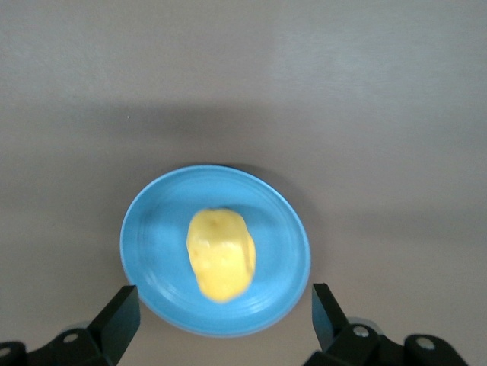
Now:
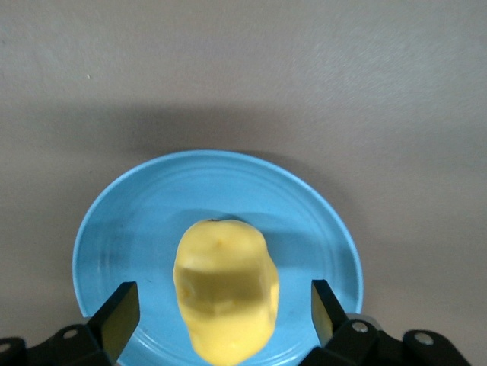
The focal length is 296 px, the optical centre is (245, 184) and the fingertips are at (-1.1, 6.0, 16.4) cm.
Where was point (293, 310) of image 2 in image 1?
[266, 270]
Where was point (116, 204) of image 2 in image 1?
[148, 199]
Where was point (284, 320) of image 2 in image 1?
[260, 277]
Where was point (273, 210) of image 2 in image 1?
[251, 201]
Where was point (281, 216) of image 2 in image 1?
[257, 205]
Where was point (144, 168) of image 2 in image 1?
[165, 177]
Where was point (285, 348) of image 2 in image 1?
[261, 296]
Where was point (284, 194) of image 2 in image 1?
[258, 191]
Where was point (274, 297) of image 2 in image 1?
[251, 258]
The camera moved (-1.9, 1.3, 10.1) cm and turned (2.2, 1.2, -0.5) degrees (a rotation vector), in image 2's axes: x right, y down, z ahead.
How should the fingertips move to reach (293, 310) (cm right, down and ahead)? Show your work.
In image 1: (266, 270)
Lens distortion: small
With the camera's turn undone = (266, 270) rotated by (-2.2, -1.2, 0.5) degrees = (259, 283)
Parallax in x = 259 − 293 = -34 px
Pixels from centre = 259 − 245 = 14 px
Depth = (focal length × move right − pixels from centre × move ahead) ÷ parallax = (296 × (-1.9) − 14 × 10.1) ÷ (-34) = (-562.4 − 141.4) ÷ (-34) = -703.8 ÷ (-34) = 20.7 cm
Right of the camera = (x − centre x) × depth ÷ focal length = (293 − 245) × 20.7 ÷ 296 = 3.4 cm
Down from the camera = (y − centre y) × depth ÷ focal length = (310 − 184) × 20.7 ÷ 296 = 8.8 cm
From the fingertips = (right, down, depth) − fingertips = (3.4, 8.8, 20.7) − (-1.1, 6.0, 16.4) = (4.5, 2.8, 4.3) cm
Would the fingertips close on that exact spot? no
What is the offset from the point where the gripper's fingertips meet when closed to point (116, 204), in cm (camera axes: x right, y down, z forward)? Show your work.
In image 1: (148, 199)
Lens distortion: small
With the camera's turn undone = (148, 199) rotated by (-2.2, -1.2, 0.5) degrees = (141, 210)
Parallax in x = 141 − 116 = 25 px
Pixels from centre = 141 − 245 = -104 px
Depth = (focal length × move right − pixels from centre × move ahead) ÷ parallax = (296 × (-1.9) − (-104) × 10.1) ÷ 25 = (-562.4 − (-1050.4)) ÷ 25 = 488 ÷ 25 = 19.5 cm
Right of the camera = (x − centre x) × depth ÷ focal length = (116 − 245) × 19.5 ÷ 296 = -8.5 cm
Down from the camera = (y − centre y) × depth ÷ focal length = (204 − 184) × 19.5 ÷ 296 = 1.3 cm
From the fingertips = (right, down, depth) − fingertips = (-8.5, 1.3, 19.5) − (-1.1, 6.0, 16.4) = (-7.4, -4.7, 3.1) cm
Would the fingertips close on that exact spot? no
